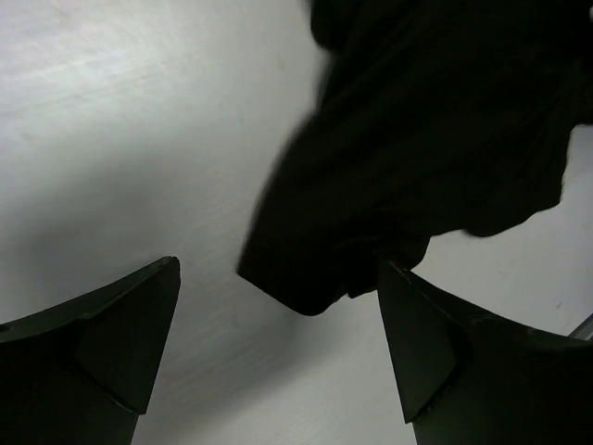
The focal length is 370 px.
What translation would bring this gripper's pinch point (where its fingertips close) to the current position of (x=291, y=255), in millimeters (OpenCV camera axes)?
(6, -2, 29)

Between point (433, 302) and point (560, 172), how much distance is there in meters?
0.213

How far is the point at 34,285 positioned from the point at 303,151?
119 millimetres

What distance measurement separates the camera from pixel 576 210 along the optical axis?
29.7cm

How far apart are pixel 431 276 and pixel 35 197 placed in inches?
8.47

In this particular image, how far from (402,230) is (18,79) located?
183 millimetres

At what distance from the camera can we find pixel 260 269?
0.575ft

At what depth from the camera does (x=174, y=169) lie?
0.491ft

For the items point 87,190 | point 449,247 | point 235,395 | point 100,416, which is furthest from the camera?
point 449,247

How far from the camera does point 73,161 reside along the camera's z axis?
0.133 m

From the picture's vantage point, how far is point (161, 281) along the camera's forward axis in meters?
0.131

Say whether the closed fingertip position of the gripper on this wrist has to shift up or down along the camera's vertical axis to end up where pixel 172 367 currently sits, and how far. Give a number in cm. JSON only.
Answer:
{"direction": "down", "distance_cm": 4.9}

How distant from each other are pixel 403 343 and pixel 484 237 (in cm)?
17.0

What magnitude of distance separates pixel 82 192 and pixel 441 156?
163 mm

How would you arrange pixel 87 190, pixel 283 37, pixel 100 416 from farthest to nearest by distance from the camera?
pixel 283 37
pixel 87 190
pixel 100 416

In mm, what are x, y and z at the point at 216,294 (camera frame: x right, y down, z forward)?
(-34, 32, 170)

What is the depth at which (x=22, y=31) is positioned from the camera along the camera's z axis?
0.119 meters

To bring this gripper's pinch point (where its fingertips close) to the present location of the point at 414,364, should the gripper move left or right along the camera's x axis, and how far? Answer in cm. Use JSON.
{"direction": "right", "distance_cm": 4.1}

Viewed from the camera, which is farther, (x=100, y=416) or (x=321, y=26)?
(x=321, y=26)

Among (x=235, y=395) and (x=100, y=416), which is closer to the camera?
(x=100, y=416)

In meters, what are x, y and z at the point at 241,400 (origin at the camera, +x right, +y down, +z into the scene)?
(-0.025, 0.091, 0.189)

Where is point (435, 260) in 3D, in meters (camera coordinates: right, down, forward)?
(0.093, 0.022, 0.233)

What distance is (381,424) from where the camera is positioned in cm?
24.5

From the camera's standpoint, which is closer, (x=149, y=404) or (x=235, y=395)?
(x=149, y=404)

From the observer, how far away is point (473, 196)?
0.688ft

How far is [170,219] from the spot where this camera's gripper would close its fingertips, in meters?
0.049

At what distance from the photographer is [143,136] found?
14.2cm
